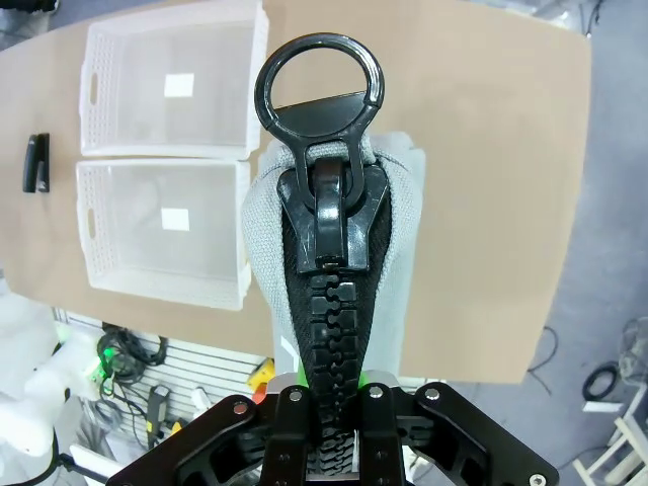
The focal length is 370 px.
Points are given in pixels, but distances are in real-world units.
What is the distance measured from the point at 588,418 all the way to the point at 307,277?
2.356 meters

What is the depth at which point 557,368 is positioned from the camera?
1.523m

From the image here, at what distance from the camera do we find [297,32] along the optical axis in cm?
45.3

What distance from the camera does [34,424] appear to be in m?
0.540

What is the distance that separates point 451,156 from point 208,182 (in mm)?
357

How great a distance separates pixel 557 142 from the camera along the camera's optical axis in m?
0.448

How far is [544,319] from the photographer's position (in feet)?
1.742

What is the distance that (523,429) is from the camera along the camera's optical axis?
65.01 inches

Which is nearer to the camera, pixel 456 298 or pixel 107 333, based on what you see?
pixel 456 298

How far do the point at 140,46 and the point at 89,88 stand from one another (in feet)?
0.351

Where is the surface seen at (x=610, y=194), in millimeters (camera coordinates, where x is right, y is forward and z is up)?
(1243, 1260, 234)

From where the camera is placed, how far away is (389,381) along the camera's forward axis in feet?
0.372

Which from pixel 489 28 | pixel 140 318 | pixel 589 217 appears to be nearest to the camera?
pixel 489 28

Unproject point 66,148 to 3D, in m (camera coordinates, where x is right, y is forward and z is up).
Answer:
(-0.485, 0.550, 0.187)

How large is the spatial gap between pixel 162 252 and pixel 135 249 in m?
0.059

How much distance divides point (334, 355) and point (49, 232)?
771mm

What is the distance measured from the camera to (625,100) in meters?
1.120

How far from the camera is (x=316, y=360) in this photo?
103mm

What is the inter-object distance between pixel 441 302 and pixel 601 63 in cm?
141.5

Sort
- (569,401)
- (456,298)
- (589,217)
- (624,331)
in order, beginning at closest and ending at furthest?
(456,298) → (589,217) → (624,331) → (569,401)

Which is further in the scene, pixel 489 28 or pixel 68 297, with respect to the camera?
pixel 68 297

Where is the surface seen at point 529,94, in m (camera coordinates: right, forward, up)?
(0.287, 0.434, 0.217)

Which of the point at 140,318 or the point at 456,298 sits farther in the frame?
the point at 140,318
